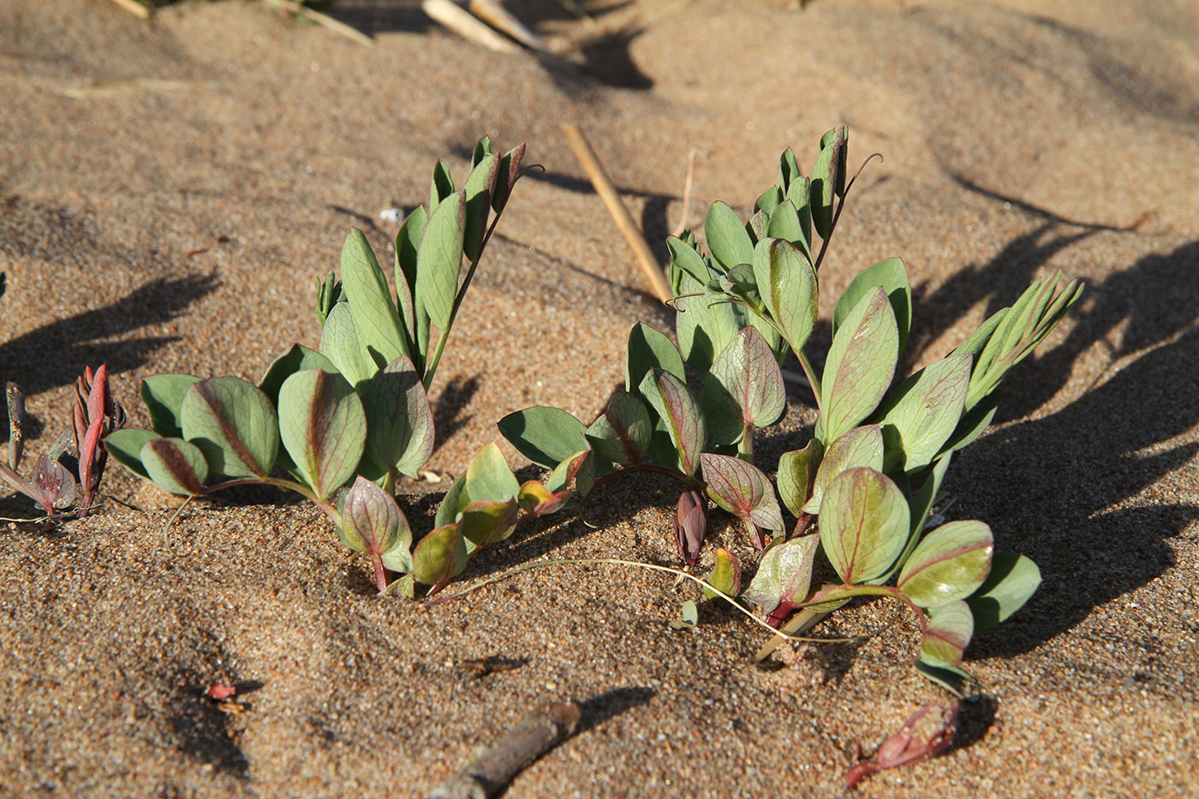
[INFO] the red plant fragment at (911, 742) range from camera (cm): 27.2
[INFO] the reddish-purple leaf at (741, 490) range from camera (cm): 30.7
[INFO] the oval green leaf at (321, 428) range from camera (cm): 28.4
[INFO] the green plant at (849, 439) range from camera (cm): 29.3
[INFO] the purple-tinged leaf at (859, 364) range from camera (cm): 29.6
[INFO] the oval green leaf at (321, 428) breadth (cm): 2.0
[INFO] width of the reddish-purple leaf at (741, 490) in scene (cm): 1.3
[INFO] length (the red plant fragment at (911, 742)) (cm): 2.9
